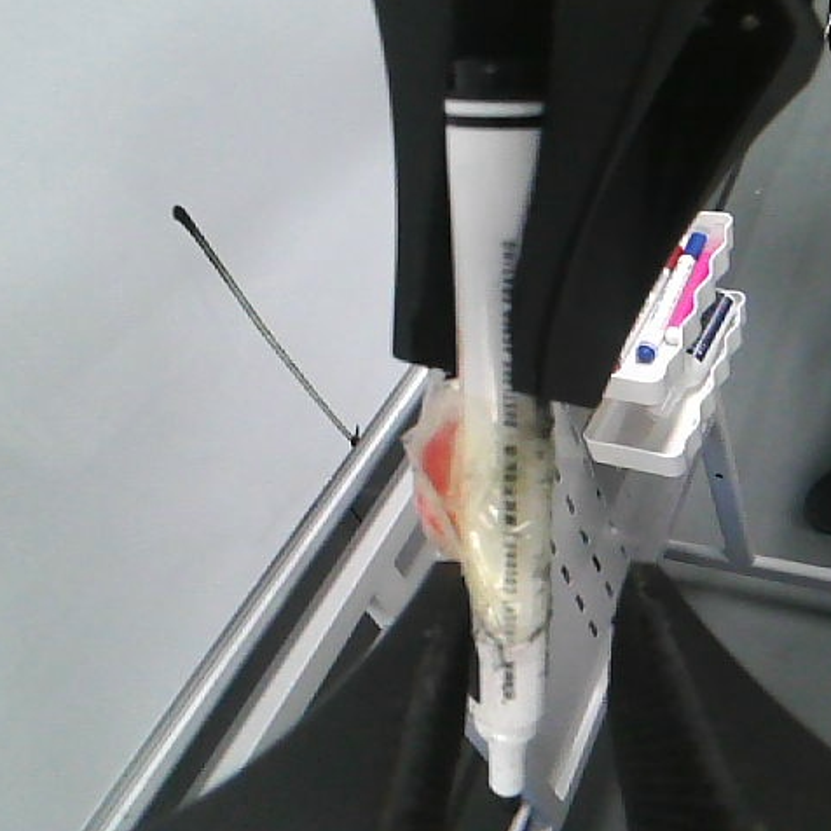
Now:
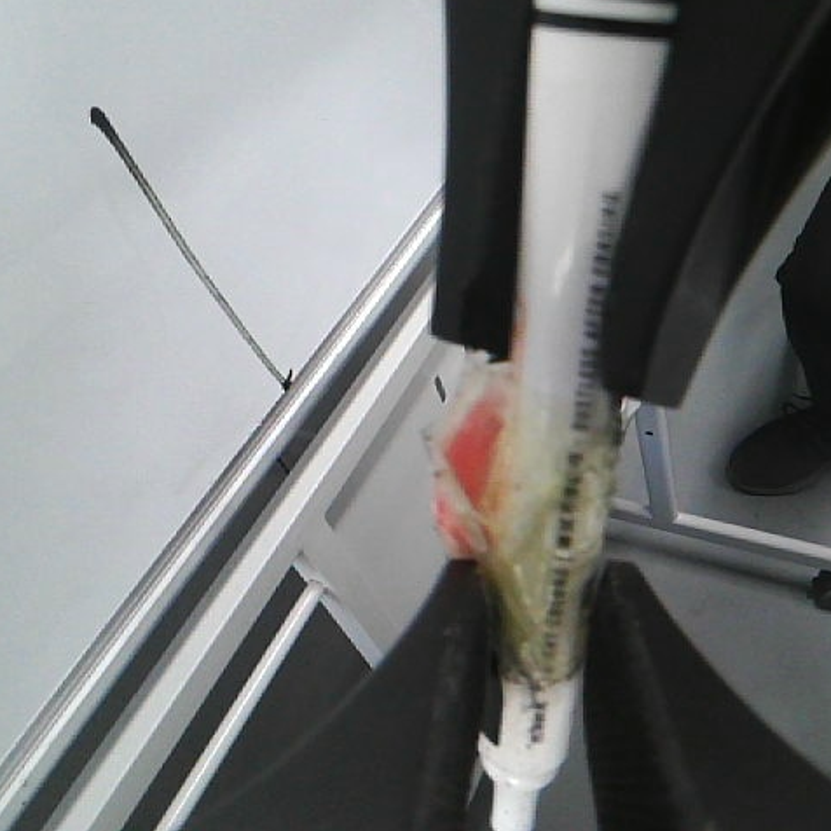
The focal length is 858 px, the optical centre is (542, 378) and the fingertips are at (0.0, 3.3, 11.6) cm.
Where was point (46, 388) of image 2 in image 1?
[142, 451]
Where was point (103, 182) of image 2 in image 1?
[188, 269]
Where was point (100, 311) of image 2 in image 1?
[187, 382]
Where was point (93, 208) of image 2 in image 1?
[180, 292]
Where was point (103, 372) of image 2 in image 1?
[192, 436]
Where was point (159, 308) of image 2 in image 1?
[238, 377]
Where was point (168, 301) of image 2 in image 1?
[246, 370]
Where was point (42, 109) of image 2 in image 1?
[134, 209]
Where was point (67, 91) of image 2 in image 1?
[154, 193]
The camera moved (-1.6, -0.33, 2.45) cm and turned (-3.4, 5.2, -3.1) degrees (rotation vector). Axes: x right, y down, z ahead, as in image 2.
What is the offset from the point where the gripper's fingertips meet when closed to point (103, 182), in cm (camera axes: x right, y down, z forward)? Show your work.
Same point in image 1: (188, 269)
Lens distortion: small
Without the rotation = (188, 269) rotated by (3.4, -5.2, 3.1) degrees = (97, 189)
Parallax in y = 189 − 182 = 7 px, too small to triangulate
Depth ≈ 30.1 cm
Right of the camera ≈ -15.2 cm
Down from the camera ≈ -6.8 cm
Offset = (right, down, depth) − fingertips = (-15.2, -6.8, 30.1) − (0.0, 3.3, 11.6) = (-15.2, -10.1, 18.5) cm
Between the fingers? no
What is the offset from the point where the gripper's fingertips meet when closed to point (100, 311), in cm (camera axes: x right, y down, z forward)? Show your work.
Same point in image 1: (187, 382)
Lens distortion: small
Without the rotation = (187, 382) rotated by (3.4, -5.2, 3.1) degrees = (93, 308)
Parallax in x = 93 − 100 = -7 px, too small to triangulate
Depth ≈ 30.8 cm
Right of the camera ≈ -15.7 cm
Down from the camera ≈ -2.4 cm
Offset = (right, down, depth) − fingertips = (-15.7, -2.4, 30.8) − (0.0, 3.3, 11.6) = (-15.7, -5.7, 19.2) cm
Between the fingers? no
